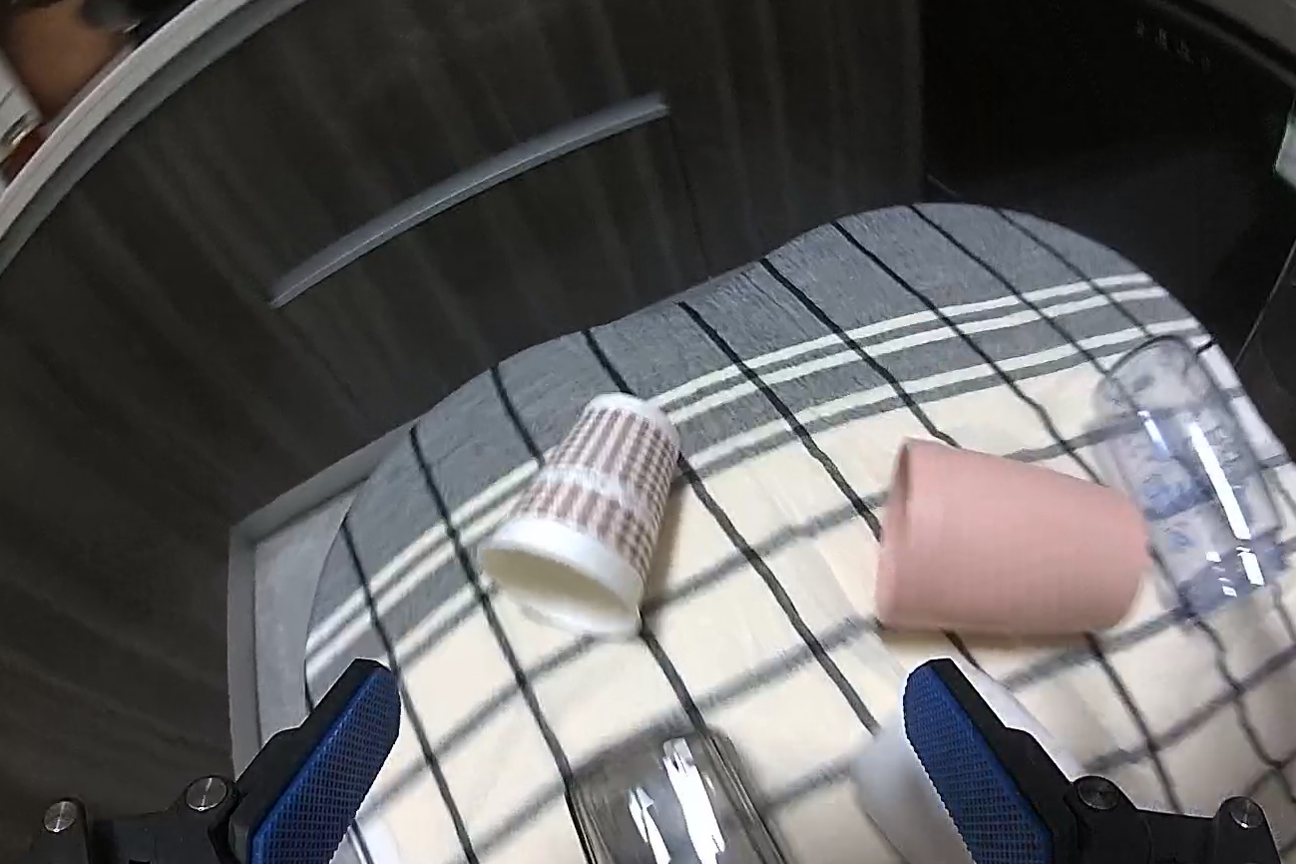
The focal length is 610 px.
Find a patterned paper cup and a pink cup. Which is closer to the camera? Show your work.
Patterned paper cup: at (590, 503), depth ≈ 24.4 cm
Pink cup: at (1009, 553), depth ≈ 19.1 cm
Compare the depths: 19.1 < 24.4
Closer to the camera: pink cup
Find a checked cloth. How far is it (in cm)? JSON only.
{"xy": [859, 333], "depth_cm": 33.3}
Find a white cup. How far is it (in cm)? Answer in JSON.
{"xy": [909, 802], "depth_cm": 16.6}
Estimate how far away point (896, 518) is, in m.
0.22
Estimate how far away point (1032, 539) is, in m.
0.19
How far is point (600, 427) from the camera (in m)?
0.27
